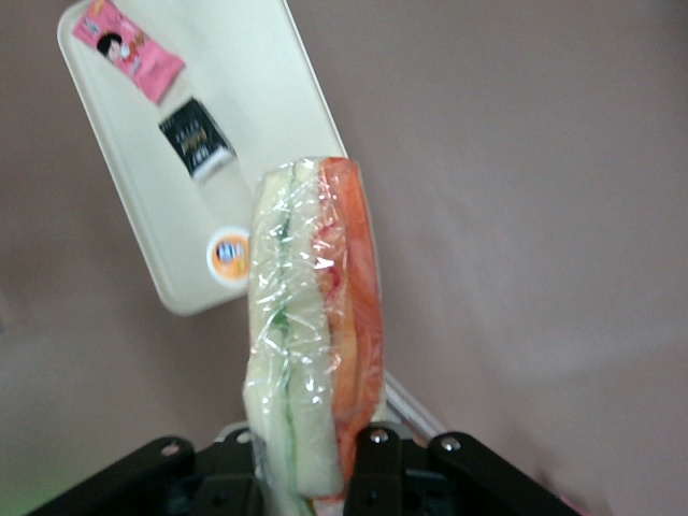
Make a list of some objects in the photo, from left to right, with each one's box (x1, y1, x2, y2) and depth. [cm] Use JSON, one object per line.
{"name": "white tray", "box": [58, 0, 345, 315], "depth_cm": 46.1}
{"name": "pink snack packet", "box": [72, 0, 184, 103], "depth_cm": 44.5}
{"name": "black snack packet", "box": [159, 98, 236, 180], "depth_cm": 44.6}

